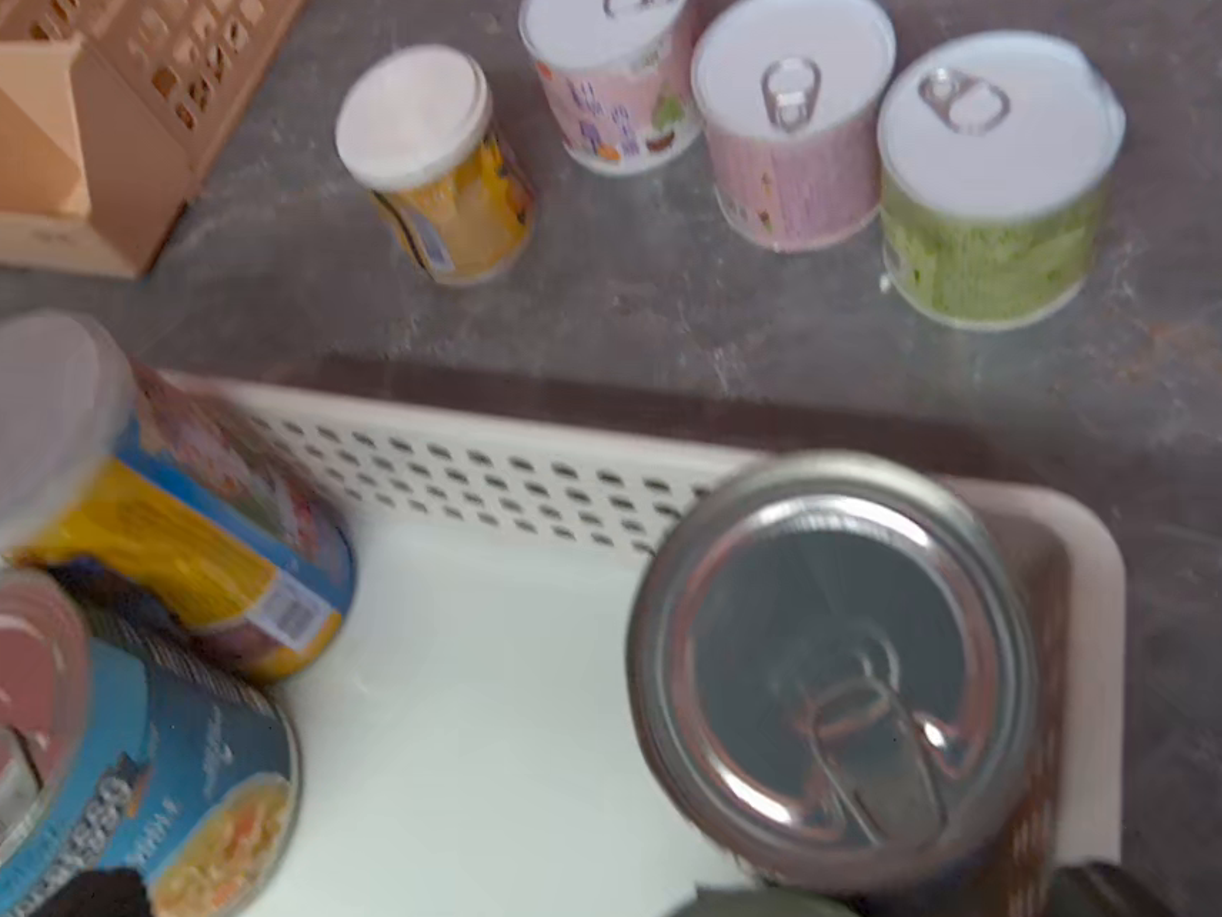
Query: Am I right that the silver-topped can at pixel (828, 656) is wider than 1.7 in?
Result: Yes
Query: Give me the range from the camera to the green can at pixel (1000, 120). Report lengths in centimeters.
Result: 32.2 cm
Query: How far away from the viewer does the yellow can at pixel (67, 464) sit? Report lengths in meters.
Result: 0.251 m
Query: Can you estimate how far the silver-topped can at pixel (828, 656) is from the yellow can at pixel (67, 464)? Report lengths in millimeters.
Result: 196 mm
